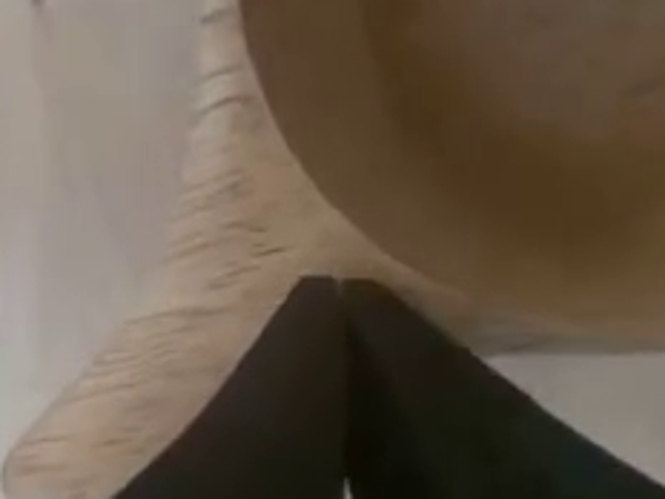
How far off is the spot at (98, 104) from whoever took this picture in centimetres? Roughly is fine. 19 centimetres
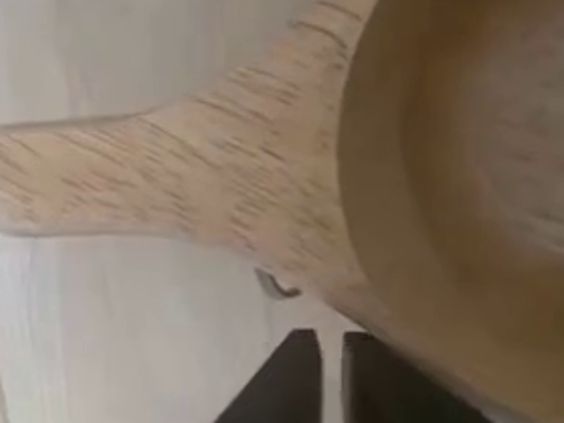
How far off is the spot at (484, 92) from whoever took this picture in centimetres? Roughly is fine. 13 centimetres
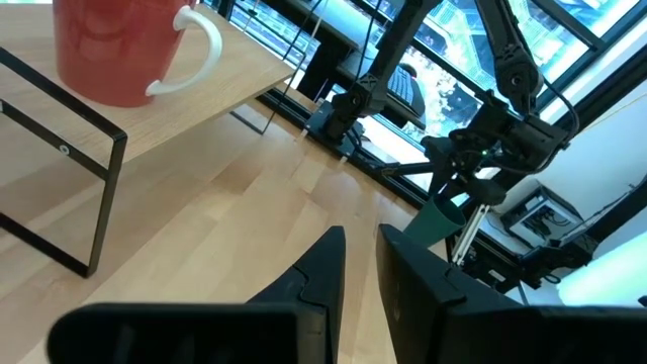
How far off is the spot at (156, 260) from whoever took this picture in centimetres? Roughly is fine. 36 centimetres
